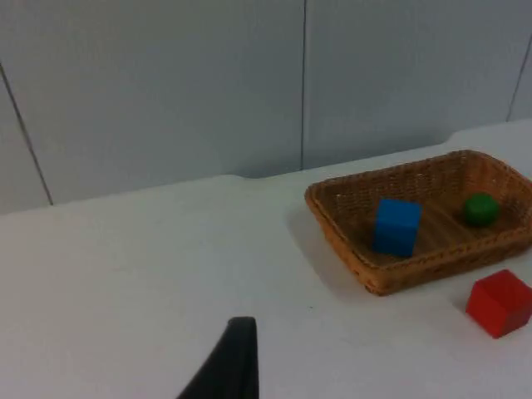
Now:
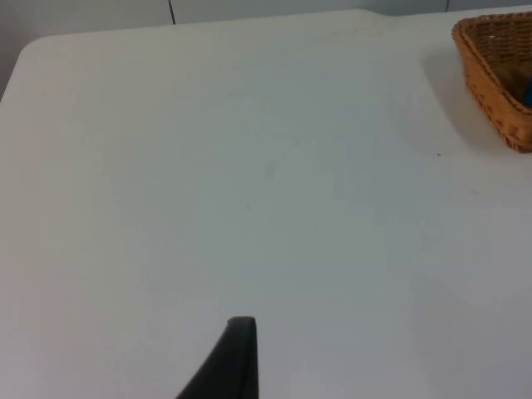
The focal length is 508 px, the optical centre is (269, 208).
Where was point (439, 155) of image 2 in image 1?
[311, 308]
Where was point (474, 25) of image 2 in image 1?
[322, 188]
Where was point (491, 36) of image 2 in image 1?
[338, 195]
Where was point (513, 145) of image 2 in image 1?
[372, 291]
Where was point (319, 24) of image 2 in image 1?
[192, 192]
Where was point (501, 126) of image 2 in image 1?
[359, 276]
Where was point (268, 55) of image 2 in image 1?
[146, 227]
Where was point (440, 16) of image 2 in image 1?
[298, 174]
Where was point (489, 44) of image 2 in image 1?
[337, 201]
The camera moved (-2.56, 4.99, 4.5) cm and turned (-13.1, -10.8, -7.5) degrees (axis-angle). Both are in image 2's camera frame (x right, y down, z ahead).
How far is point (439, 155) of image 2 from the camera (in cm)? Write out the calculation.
Match in image 1: (311, 308)
Lens distortion: small
With the camera's turn undone = (311, 308) rotated by (13.1, 10.8, 7.5) degrees = (402, 203)
Shift in y = 203 - 155 = 48 px
Pixels from centre = 203 - 208 = -5 px
Depth = (focal length * move down - pixels from centre * move ahead) / shift = (508 * 4.99 - (-5) * 4.5) / 48 = (2534.92 - (-22.5)) / 48 = 2557.42 / 48 = 53.3 cm
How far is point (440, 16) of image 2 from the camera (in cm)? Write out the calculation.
Match in image 1: (298, 174)
Lens distortion: small
With the camera's turn undone = (298, 174) rotated by (13.1, 10.8, 7.5) degrees = (412, 61)
Shift in y = 61 - 16 = 45 px
Pixels from centre = 61 - 208 = -147 px
Depth = (focal length * move down - pixels from centre * move ahead) / shift = (508 * 4.99 - (-147) * 4.5) / 45 = (2534.92 - (-661.5)) / 45 = 3196.42 / 45 = 71.0 cm
